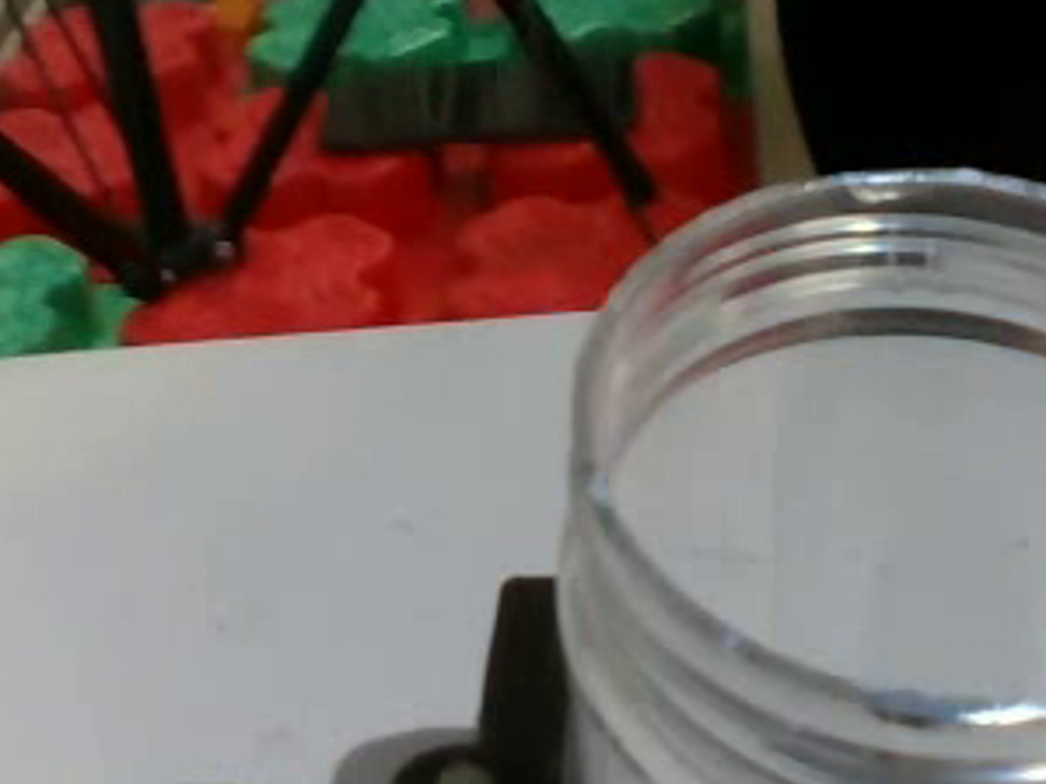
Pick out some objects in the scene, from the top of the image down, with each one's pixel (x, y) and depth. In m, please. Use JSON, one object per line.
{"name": "red plastic block", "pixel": [533, 253], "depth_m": 0.944}
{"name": "red plastic block", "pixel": [337, 271], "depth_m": 0.954}

